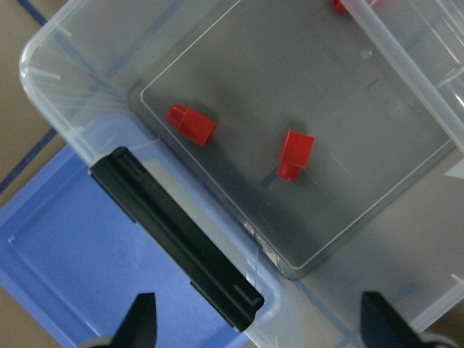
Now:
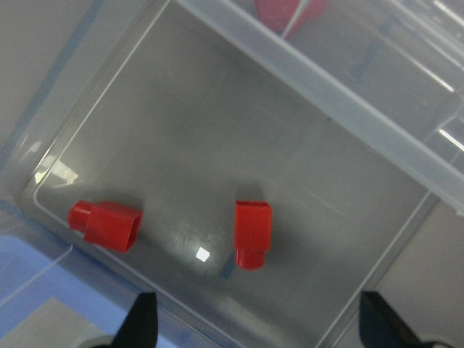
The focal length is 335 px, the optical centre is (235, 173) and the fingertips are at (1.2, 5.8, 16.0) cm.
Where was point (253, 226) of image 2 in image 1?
[298, 148]
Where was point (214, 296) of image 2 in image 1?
[253, 198]
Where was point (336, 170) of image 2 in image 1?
[365, 126]
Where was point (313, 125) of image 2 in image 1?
[355, 89]
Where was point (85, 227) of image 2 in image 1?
[179, 122]
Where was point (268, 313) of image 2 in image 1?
[289, 219]
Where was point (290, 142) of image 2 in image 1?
[335, 98]
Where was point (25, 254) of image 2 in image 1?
[131, 130]
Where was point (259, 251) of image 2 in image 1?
[297, 167]
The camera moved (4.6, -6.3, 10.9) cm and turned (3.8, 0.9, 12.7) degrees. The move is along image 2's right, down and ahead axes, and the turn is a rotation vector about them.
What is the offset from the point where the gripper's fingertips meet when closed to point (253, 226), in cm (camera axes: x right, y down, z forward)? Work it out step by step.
Match in image 1: (298, 148)
Lens distortion: small
With the camera's turn undone = (298, 148) rotated by (-3.8, -0.9, -12.7) degrees = (288, 158)
Disparity in y = 158 - 226 = -68 px
Pixels from centre = 158 - 173 = -15 px
Depth = (focal length * move down - pixels from centre * move ahead) / disparity = (335 * (-6.3) - (-15) * 10.9) / (-68) = (-2110.5 - (-163.5)) / (-68) = -1947 / (-68) = 28.6 cm
Right of the camera = (x - centre x) * depth / focal length = (253 - 235) * 28.6 / 335 = 1.5 cm
Down from the camera = (y - centre y) * depth / focal length = (226 - 173) * 28.6 / 335 = 4.5 cm
From the fingertips = (right, down, depth) - fingertips = (1.5, 4.5, 28.6) - (1.2, 5.8, 16.0) = (0.3, -1.3, 12.6) cm
Would the fingertips close on that exact spot? no
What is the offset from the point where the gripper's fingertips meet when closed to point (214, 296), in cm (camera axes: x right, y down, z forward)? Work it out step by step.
Match in image 1: (253, 198)
Lens distortion: small
With the camera's turn undone = (253, 198) rotated by (-3.8, -0.9, -12.7) degrees = (255, 216)
Disparity in y = 216 - 296 = -80 px
Pixels from centre = 216 - 173 = 43 px
Depth = (focal length * move down - pixels from centre * move ahead) / disparity = (335 * (-6.3) - 43 * 10.9) / (-80) = (-2110.5 - 468.7) / (-80) = -2579.2 / (-80) = 32.2 cm
Right of the camera = (x - centre x) * depth / focal length = (214 - 235) * 32.2 / 335 = -2.0 cm
Down from the camera = (y - centre y) * depth / focal length = (296 - 173) * 32.2 / 335 = 11.8 cm
From the fingertips = (right, down, depth) - fingertips = (-2.0, 11.8, 32.2) - (1.2, 5.8, 16.0) = (-3.2, 6.0, 16.2) cm
Would the fingertips close on that exact spot? no
